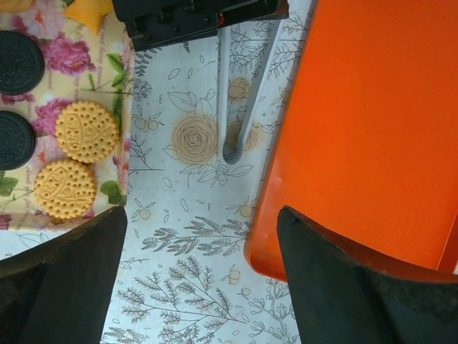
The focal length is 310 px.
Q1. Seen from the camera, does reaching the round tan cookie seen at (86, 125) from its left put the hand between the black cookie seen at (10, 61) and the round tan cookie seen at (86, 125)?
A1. yes

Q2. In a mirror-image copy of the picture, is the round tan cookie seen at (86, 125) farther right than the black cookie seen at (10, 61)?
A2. no

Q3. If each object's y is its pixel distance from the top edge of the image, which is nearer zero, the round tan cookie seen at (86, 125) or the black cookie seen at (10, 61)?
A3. the black cookie

